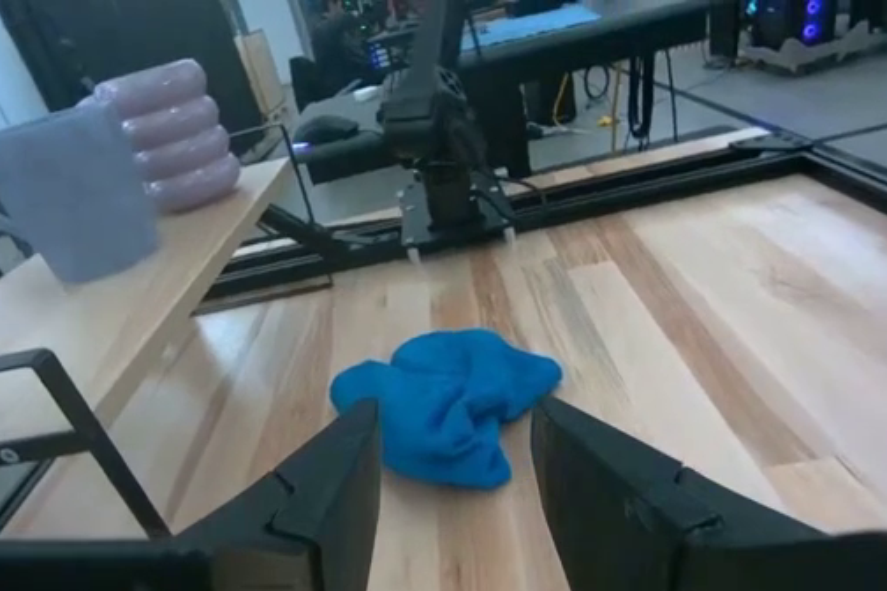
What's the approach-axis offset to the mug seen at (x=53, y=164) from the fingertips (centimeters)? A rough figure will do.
The mug seen at (x=53, y=164) is 25 centimeters ahead.
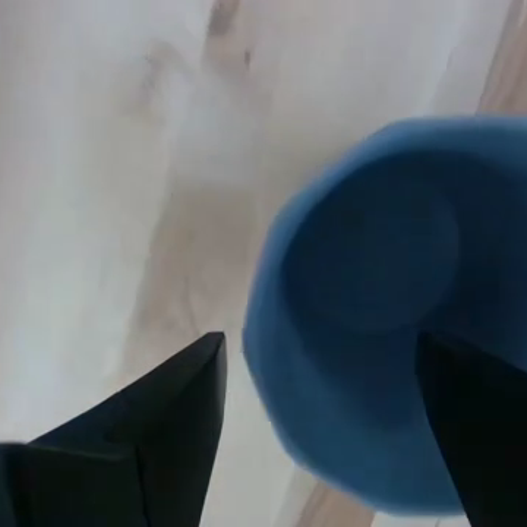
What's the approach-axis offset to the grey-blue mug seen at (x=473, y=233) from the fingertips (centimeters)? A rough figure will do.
The grey-blue mug seen at (x=473, y=233) is 7 centimeters ahead.
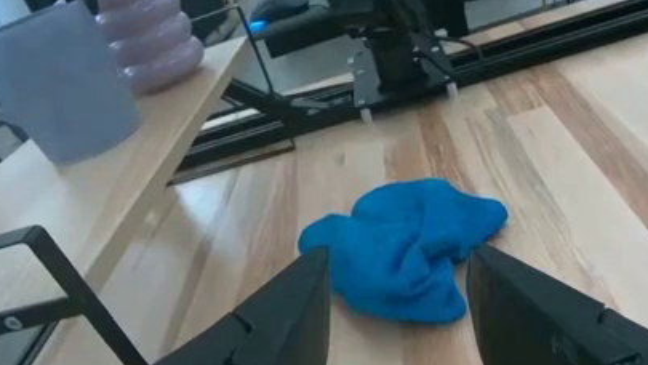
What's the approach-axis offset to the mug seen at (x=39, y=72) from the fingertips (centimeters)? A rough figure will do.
The mug seen at (x=39, y=72) is 25 centimeters ahead.
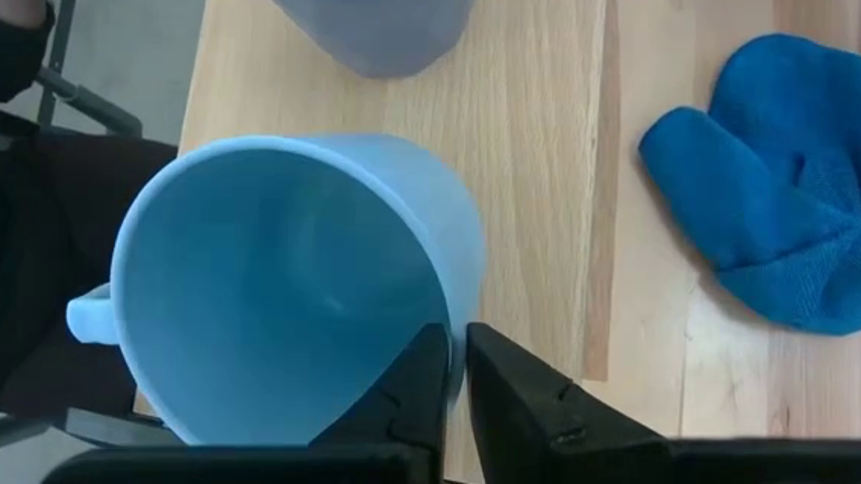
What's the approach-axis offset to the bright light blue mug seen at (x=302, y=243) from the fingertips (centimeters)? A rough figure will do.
The bright light blue mug seen at (x=302, y=243) is 6 centimeters ahead.
